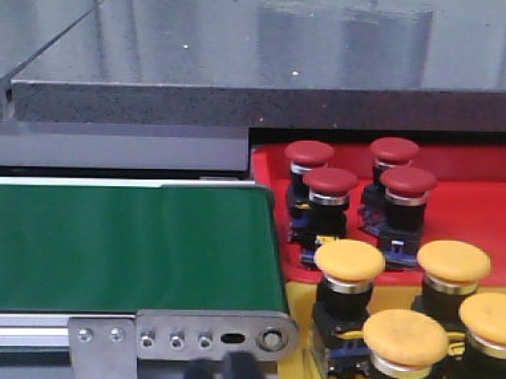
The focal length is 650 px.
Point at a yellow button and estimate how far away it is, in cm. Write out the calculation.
Location: (404, 337)
Opposite edges: (364, 338), (446, 338)
Apparent span = 446 - 364 = 82 px
True span: about 3.6 cm
Distance from the camera = focal length * true span / apparent span = 650 * 3.6 / 82 = 28.5 cm
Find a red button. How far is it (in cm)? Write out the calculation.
Location: (307, 153)
Opposite edges: (284, 153), (334, 153)
Apparent span = 334 - 284 = 50 px
True span: about 3.7 cm
Distance from the camera = focal length * true span / apparent span = 650 * 3.7 / 50 = 48.1 cm
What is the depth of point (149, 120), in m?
0.609
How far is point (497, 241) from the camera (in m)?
0.529
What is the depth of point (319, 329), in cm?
38.1
